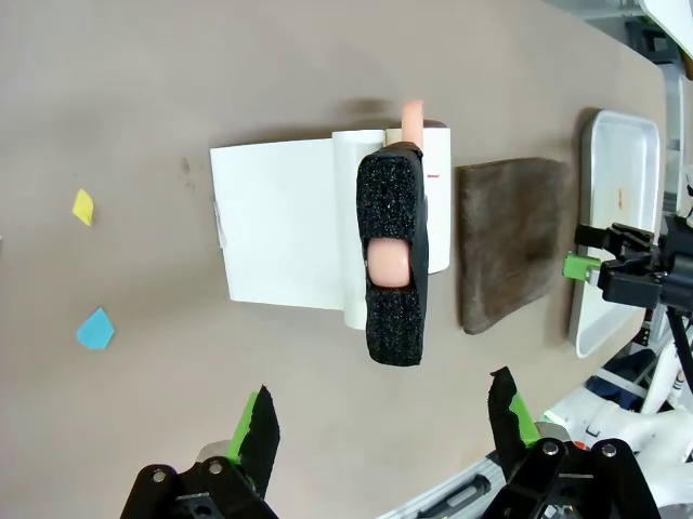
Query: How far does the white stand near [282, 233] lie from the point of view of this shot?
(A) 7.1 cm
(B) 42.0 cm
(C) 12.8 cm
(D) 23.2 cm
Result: (D)
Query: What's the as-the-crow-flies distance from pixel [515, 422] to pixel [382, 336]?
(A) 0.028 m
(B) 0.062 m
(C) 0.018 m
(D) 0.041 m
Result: (B)
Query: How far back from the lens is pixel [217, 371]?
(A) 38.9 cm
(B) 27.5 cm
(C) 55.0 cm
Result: (B)
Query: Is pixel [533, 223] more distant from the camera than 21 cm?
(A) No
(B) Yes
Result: (B)
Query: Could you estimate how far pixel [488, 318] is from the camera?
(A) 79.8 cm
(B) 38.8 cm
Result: (B)
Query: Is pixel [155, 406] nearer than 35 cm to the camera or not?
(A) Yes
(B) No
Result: (A)
